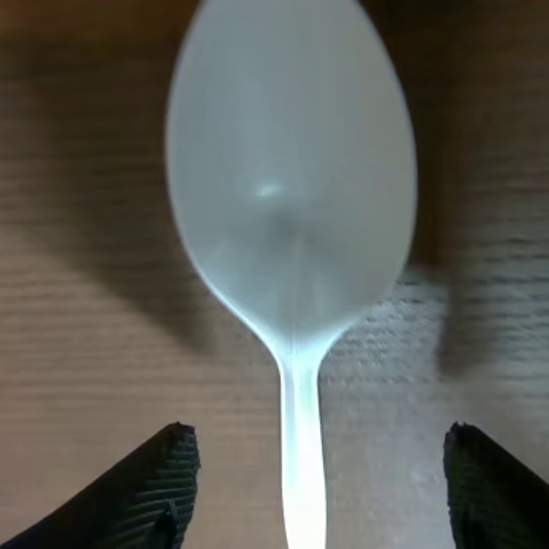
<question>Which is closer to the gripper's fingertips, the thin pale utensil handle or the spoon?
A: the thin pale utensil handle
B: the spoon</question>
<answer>A</answer>
